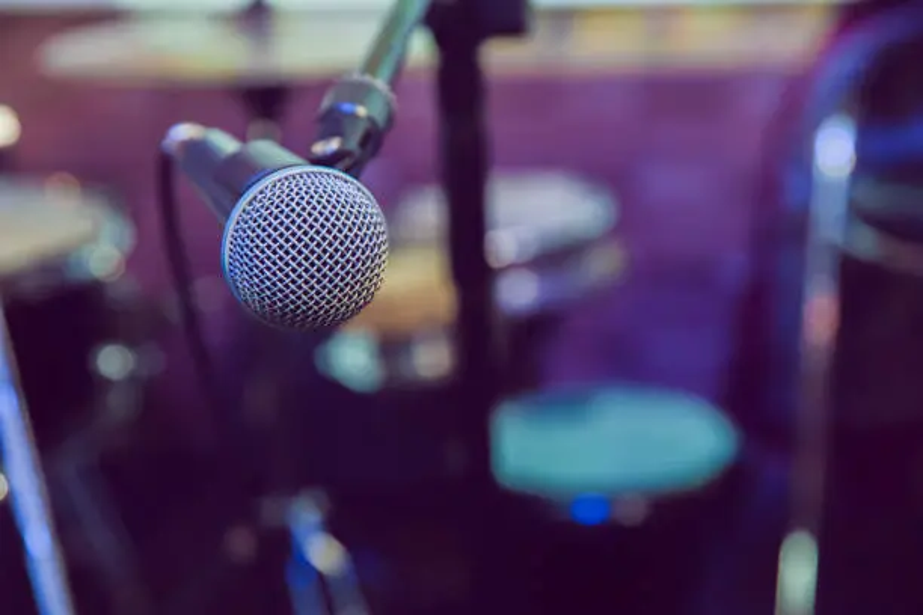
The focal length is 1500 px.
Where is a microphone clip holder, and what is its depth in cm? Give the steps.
Pixel: (353, 122)
Edges: (331, 166), (374, 79)
Apparent size = √((374 − 331)² + (166 − 79)²) = 97 px
Physical size ≈ 3.5 cm
Depth = focal length × physical size ÷ apparent size = 1500 × 3.5 ÷ 97 = 54.1 cm
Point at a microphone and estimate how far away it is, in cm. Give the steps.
Pixel: (285, 229)
Edges: (180, 124), (364, 305)
Apparent size = √((364 − 180)² + (305 − 124)²) = 258 px
Physical size ≈ 8.5 cm
Depth = focal length × physical size ÷ apparent size = 1500 × 8.5 ÷ 258 = 49.4 cm
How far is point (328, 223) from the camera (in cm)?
49.4
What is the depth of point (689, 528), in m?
0.80
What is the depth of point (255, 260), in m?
0.49
